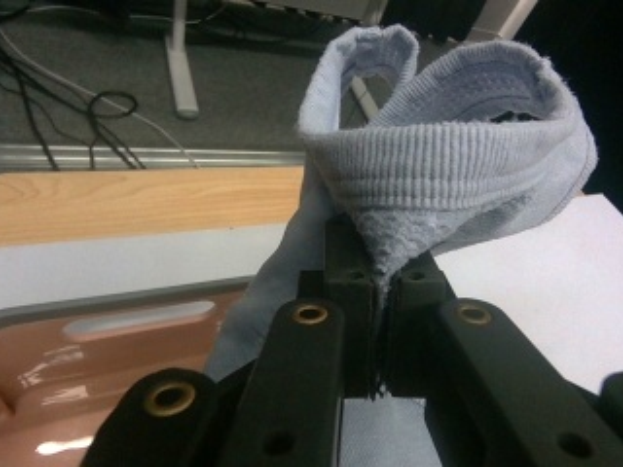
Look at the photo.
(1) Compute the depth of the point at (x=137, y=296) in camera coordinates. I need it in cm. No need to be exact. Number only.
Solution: 24
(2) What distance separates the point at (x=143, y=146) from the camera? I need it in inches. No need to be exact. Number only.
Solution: 50
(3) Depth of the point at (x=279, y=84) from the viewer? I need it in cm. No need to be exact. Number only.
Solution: 168
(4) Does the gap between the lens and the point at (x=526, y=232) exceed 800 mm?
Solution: no
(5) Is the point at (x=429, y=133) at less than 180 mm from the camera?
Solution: yes
